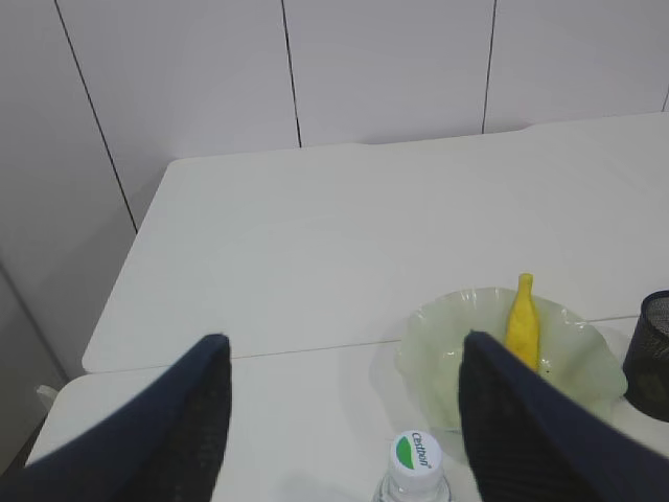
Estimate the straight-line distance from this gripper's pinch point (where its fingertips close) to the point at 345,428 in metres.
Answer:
0.441

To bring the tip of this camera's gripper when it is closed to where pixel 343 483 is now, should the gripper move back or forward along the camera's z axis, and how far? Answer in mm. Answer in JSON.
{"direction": "forward", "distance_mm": 359}

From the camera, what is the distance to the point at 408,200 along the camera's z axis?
35.69 inches

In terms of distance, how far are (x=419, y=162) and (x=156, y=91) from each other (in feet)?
1.789

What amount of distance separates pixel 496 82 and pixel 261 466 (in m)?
0.891

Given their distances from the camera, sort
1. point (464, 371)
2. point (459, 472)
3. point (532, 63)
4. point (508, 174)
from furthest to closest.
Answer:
point (532, 63) → point (508, 174) → point (459, 472) → point (464, 371)

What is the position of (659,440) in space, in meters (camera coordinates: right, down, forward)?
(0.309, 0.197, 0.494)

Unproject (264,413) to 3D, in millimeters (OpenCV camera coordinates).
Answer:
(-75, 192, 551)

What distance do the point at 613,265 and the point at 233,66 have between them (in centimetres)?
75.6

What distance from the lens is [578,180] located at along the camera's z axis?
92.4cm

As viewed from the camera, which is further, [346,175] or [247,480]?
[346,175]

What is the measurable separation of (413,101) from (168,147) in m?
0.531

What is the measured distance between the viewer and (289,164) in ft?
3.480

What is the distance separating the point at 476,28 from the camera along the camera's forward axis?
1013mm

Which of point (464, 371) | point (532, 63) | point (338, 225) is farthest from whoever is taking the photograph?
point (532, 63)

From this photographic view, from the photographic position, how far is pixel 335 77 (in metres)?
1.045

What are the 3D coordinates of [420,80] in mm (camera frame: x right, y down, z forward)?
(176, -318, 1063)

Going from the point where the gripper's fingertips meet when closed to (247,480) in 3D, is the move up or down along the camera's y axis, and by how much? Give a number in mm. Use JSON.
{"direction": "down", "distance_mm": 201}

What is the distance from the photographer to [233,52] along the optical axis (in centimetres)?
100.2

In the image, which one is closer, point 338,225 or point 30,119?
point 338,225

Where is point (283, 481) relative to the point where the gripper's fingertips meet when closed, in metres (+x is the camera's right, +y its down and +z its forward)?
(-0.051, 0.200, 0.366)

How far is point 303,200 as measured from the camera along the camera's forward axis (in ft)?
3.064

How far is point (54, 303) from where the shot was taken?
4.321 feet

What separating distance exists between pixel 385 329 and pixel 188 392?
0.568 meters

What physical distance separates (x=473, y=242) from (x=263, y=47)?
1.815ft

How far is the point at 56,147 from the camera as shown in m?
1.083

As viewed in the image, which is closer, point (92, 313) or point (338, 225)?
point (338, 225)
